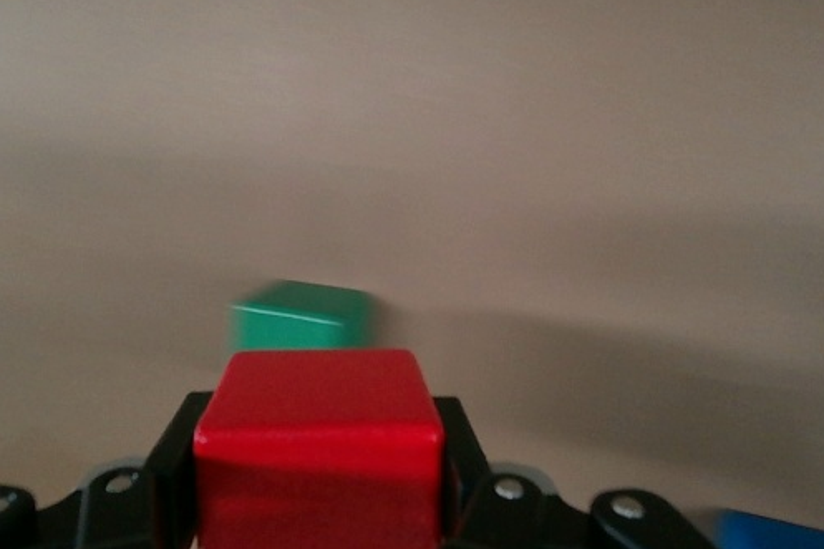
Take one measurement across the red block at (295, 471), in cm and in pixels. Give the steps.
Real size ≈ 5.0 cm
Edge pixels: (198, 471), (440, 471)
Size in pixels = 440 - 198 = 242 px
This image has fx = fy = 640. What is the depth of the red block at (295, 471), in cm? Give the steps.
Depth = focal length · real size / size in pixels = 640 · 5.0 / 242 = 13.2 cm
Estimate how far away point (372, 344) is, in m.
0.320
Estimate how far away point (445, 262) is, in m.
0.314
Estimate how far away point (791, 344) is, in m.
0.275
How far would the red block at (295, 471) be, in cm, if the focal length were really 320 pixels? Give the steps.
Depth = focal length · real size / size in pixels = 320 · 5.0 / 242 = 6.6 cm
